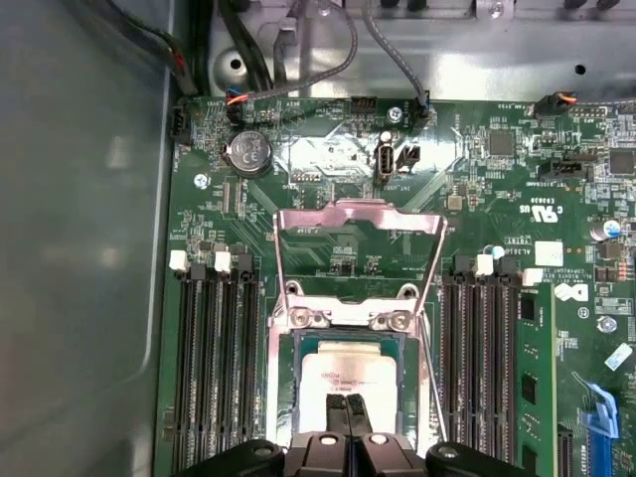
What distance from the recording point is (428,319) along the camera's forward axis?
0.18 meters

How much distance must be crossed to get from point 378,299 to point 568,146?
0.391ft

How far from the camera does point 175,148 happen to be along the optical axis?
19.7cm

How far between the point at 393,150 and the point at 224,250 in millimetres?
92

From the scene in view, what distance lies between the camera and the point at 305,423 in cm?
17.4

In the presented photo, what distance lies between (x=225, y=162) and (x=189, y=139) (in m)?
0.02

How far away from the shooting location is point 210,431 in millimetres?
183

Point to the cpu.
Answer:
(333, 371)

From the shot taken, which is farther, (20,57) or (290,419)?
(290,419)

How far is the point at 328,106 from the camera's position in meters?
0.20

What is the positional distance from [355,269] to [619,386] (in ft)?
0.43

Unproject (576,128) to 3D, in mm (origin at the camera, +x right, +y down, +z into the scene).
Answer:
(126, -56, 190)

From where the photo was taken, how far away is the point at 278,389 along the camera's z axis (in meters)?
0.18

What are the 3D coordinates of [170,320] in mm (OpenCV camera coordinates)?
(-71, 37, 187)

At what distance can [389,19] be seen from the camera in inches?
8.35

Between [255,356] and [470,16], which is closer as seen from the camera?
[255,356]

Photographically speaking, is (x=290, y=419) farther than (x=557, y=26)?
No

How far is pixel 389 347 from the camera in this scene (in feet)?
0.58

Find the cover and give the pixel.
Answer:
(358, 211)
